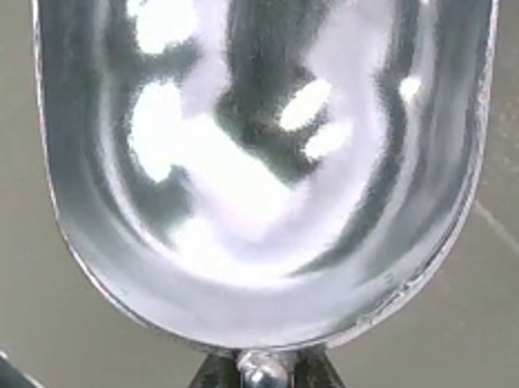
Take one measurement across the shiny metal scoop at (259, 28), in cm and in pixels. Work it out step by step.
Physical size ≈ 6.7 cm
Edge pixels: (38, 28), (493, 28)
Apparent size = 493 - 38 = 455 px
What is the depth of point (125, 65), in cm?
12.2
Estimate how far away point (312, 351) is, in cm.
13.0
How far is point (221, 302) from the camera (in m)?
0.123
